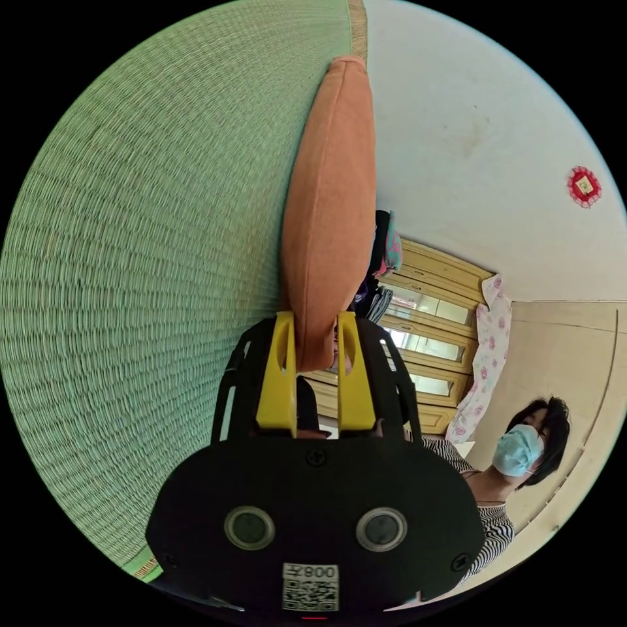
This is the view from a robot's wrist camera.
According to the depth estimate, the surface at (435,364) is 1.63 m from the camera.
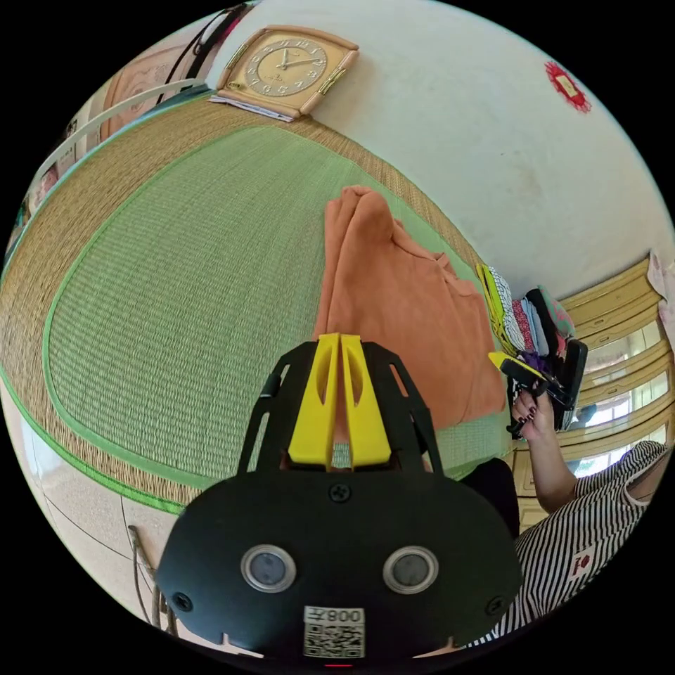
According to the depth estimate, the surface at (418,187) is 0.65 m from the camera.
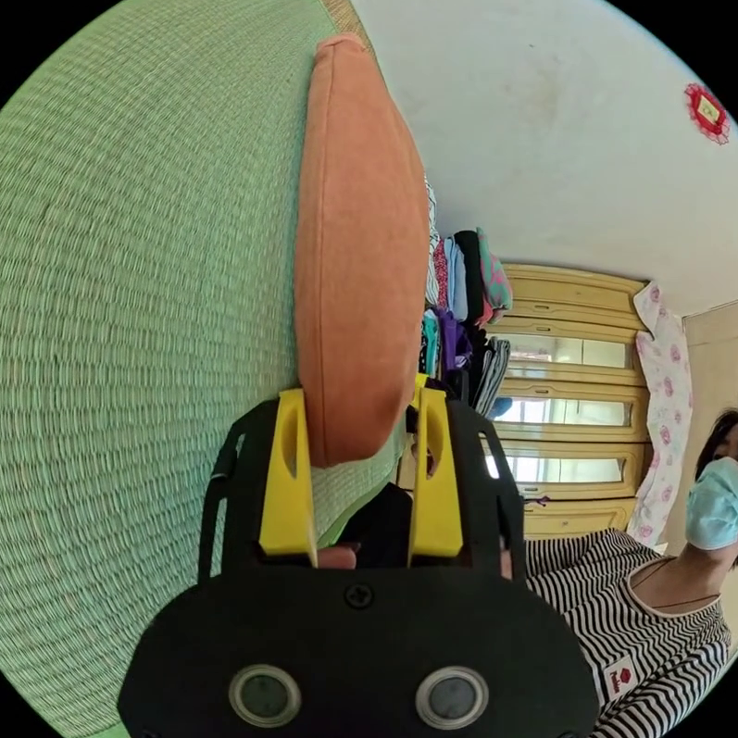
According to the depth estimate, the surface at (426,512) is 0.07 m from the camera.
